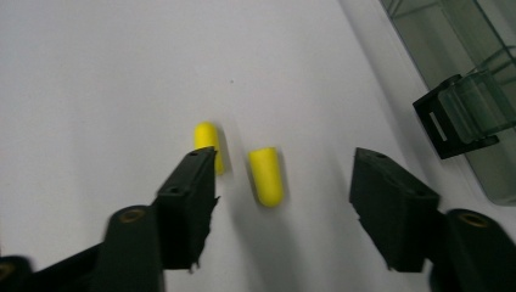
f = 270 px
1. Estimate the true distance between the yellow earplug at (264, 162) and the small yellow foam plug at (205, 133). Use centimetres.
3.0 centimetres
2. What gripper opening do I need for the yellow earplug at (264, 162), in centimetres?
1.1 centimetres
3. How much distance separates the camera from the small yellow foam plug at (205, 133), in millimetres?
119 millimetres
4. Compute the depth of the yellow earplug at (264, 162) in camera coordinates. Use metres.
0.112 metres
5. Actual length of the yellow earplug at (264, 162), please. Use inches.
1.0 inches
